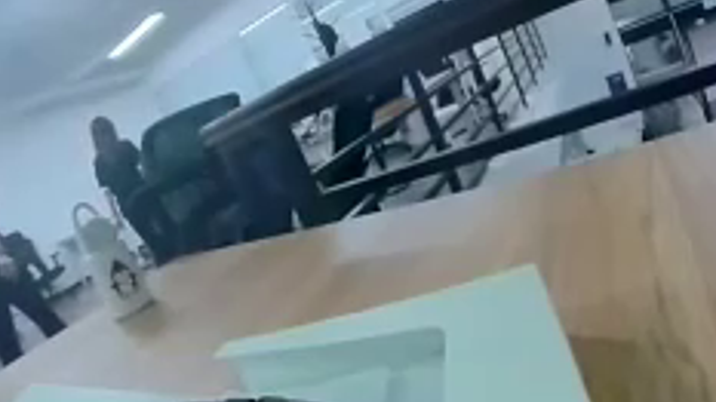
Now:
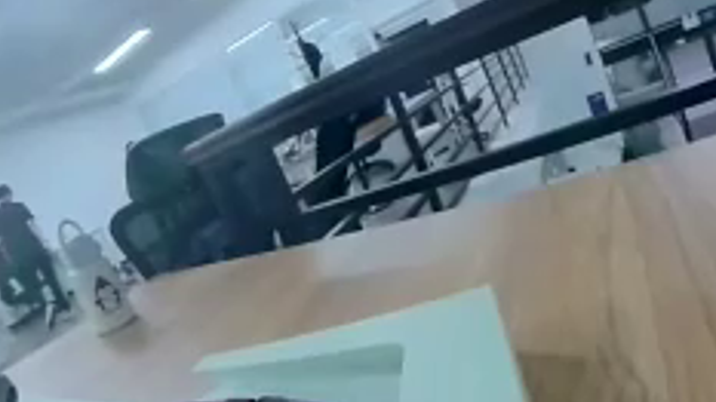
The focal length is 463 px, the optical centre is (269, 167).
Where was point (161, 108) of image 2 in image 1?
[176, 91]
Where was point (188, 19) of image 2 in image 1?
[202, 3]
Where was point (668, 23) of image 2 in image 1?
[688, 1]
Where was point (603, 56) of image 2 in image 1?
[623, 36]
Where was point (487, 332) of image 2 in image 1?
[534, 314]
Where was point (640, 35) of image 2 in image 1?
[660, 14]
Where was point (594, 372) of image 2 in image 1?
[647, 357]
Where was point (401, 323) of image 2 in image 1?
[438, 306]
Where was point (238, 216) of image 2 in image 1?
[256, 197]
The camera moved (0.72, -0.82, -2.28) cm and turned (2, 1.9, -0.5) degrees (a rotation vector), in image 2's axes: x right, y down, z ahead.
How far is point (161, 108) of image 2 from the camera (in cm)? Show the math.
Match in image 1: (176, 91)
Lens distortion: small
Without the rotation = (176, 91) rotated by (-2, -1.9, 0.5) degrees = (161, 106)
Disparity in y = 106 − 108 = -2 px, too small to triangulate
Estimated depth ≈ 575.9 cm
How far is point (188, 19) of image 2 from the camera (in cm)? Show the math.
Match in image 1: (202, 3)
Lens distortion: small
Without the rotation = (202, 3) rotated by (-2, -1.9, 0.5) degrees = (188, 20)
Disparity in y = 20 − 19 = 1 px, too small to triangulate
Estimated depth ≈ 559.9 cm
